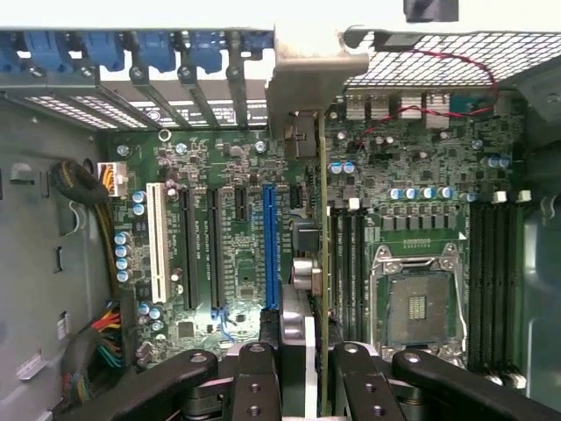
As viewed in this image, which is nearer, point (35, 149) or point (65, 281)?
point (35, 149)

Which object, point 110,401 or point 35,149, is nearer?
point 110,401

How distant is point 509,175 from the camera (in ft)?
0.897

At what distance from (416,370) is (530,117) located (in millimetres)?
258

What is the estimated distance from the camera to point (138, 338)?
0.258m

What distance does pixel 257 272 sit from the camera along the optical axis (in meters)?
0.263

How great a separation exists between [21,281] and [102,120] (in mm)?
102

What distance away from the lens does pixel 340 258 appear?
265mm

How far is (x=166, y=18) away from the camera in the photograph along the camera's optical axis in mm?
106

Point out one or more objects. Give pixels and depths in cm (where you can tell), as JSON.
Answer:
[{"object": "gpu", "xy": [322, 262]}, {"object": "motherboard", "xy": [228, 254], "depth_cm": 26.1}, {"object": "empty CPU socket", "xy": [418, 307], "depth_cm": 27.4}]

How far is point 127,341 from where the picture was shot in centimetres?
23.8

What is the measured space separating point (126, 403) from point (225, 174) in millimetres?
195

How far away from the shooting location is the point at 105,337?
22.5 cm

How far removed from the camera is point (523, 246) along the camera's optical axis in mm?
278

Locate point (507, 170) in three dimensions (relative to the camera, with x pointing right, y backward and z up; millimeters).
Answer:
(183, -273, 35)

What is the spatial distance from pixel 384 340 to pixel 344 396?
20.6cm

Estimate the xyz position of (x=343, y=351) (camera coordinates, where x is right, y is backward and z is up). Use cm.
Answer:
(1.9, -10.6, -4.2)

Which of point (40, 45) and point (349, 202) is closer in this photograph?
point (40, 45)
